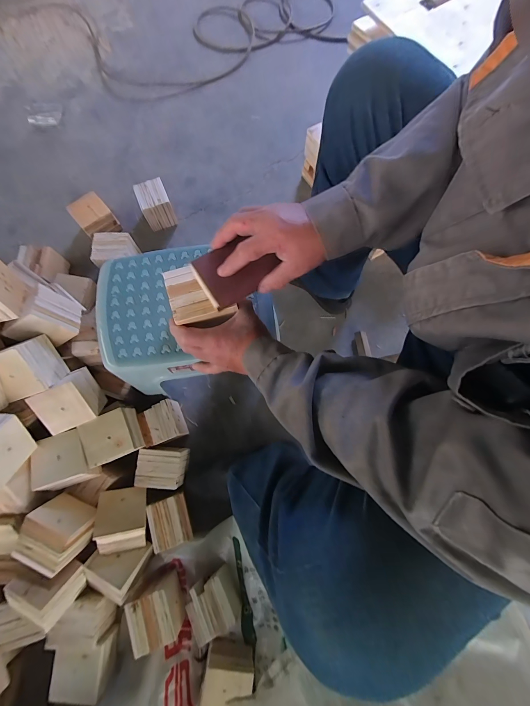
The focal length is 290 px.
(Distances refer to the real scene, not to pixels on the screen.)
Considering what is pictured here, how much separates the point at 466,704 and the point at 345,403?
46.3cm

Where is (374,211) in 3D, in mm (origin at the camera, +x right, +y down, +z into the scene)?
(124, -161, 326)

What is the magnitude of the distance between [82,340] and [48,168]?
727 mm

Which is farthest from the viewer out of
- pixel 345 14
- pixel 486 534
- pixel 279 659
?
pixel 345 14

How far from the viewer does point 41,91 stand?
3.299 ft

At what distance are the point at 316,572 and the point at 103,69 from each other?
159.4 cm

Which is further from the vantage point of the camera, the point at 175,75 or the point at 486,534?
the point at 175,75

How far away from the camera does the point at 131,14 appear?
1.131 metres

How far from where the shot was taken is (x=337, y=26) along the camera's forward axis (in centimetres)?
111.5

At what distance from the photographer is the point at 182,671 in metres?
0.634

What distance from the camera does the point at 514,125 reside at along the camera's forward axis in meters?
0.183

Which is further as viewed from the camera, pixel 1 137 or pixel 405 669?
pixel 1 137

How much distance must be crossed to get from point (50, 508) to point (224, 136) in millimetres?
1187

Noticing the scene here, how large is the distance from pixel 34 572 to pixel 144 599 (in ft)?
0.716

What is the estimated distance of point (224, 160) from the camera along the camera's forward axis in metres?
0.968

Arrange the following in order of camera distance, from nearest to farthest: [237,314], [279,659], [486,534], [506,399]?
[486,534] → [506,399] → [237,314] → [279,659]

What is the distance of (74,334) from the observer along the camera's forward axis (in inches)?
24.19

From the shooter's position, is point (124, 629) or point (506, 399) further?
point (124, 629)

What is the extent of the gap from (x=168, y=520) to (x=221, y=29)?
168.2 cm

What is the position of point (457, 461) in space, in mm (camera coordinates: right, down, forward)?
(127, 71, 189)

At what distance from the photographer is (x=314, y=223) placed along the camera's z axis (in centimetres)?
33.5

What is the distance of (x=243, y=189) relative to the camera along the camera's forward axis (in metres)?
0.926

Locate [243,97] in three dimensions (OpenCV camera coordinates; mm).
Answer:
(-76, -921, 1037)
